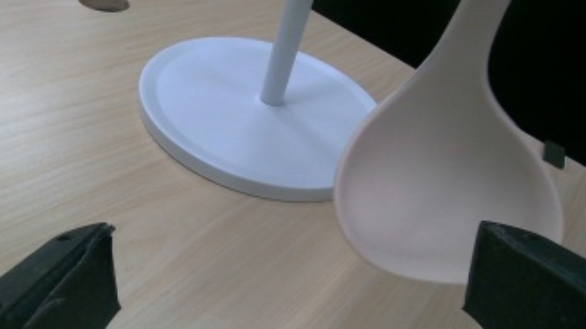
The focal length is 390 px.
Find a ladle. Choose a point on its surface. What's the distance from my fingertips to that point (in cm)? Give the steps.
Where the fingertips would meet: at (286, 239), depth ≈ 11.4 cm
Ladle: at (442, 168), depth ≈ 15.9 cm
Forward = object depth − fingertip depth = 15.9 − 11.4 = 4.5 cm
Right of the fingertips ≈ 6.9 cm
Down from the fingertips ≈ -2.6 cm
Straight-line distance = √(forward² + right² + down²) = √(4.5² + 6.9² + (-2.6)²) = 8.6 cm
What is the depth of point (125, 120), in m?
0.277
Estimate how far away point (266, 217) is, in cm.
24.5
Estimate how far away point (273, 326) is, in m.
0.196
